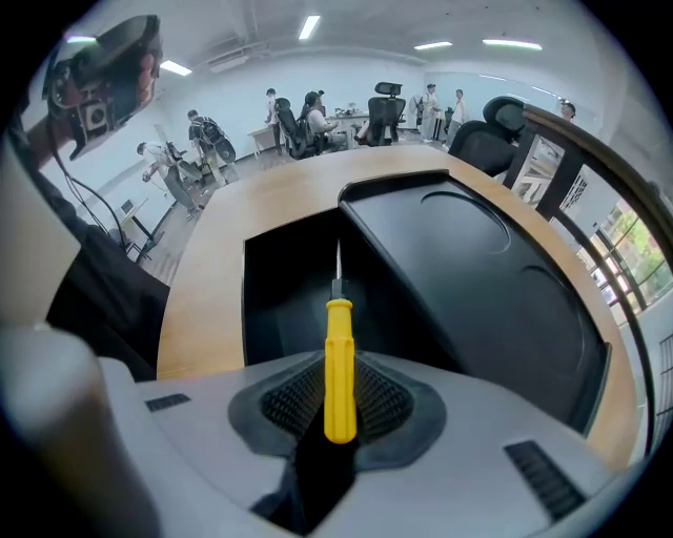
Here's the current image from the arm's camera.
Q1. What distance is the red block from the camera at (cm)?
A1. No red block visible

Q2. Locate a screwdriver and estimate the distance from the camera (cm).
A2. (339, 363), 10.3 centimetres

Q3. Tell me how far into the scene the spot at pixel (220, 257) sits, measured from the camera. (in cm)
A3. 21.6 centimetres

